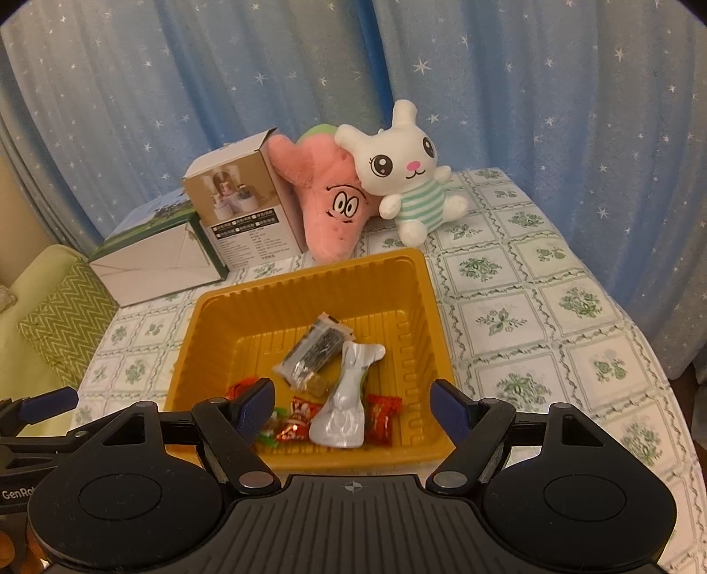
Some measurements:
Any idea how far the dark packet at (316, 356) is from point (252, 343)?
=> 4.2 inches
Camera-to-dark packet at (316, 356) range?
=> 13.0 inches
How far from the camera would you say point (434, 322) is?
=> 10.7 inches
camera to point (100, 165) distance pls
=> 31.2 inches
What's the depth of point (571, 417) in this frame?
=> 2.9 inches
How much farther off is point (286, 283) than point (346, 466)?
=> 5.6 inches
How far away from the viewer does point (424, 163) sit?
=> 15.4 inches
